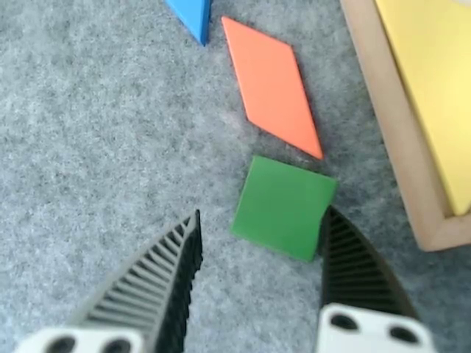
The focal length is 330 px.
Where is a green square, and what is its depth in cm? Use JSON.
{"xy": [285, 201], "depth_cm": 13.5}
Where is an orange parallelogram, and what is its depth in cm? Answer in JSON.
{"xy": [267, 71], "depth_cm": 13.9}
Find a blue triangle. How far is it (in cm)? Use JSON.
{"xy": [192, 11], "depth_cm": 14.9}
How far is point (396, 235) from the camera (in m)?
0.133
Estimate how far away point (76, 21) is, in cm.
17.5
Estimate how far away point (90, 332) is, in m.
0.071
